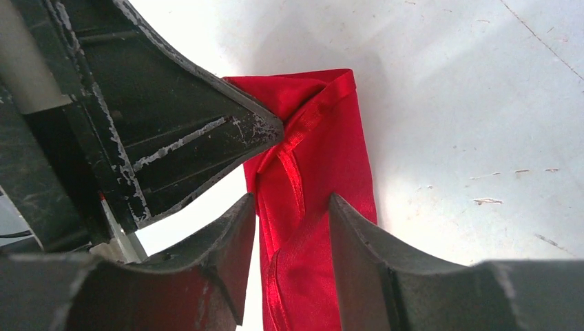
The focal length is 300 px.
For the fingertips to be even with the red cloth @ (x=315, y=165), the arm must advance 2.0 cm.
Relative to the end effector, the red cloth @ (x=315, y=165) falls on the right.
